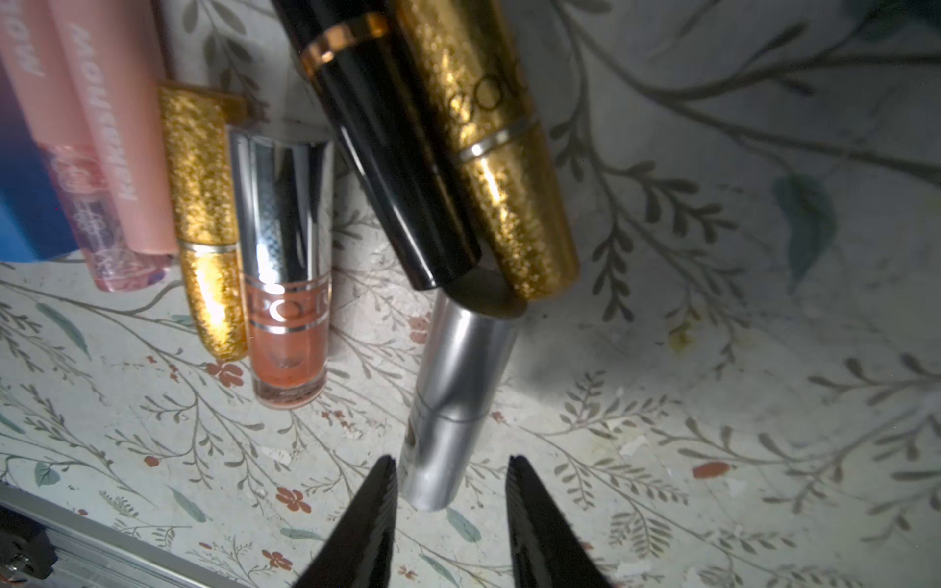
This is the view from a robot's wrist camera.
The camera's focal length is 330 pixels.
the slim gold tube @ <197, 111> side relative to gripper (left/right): left
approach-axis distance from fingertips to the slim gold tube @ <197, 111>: 1.9 centimetres
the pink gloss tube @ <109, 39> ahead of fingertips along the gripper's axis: 2.5 centimetres
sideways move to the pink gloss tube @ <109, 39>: left by 7.8 centimetres
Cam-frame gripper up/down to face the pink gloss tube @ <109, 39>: up
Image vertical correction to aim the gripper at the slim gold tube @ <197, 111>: up
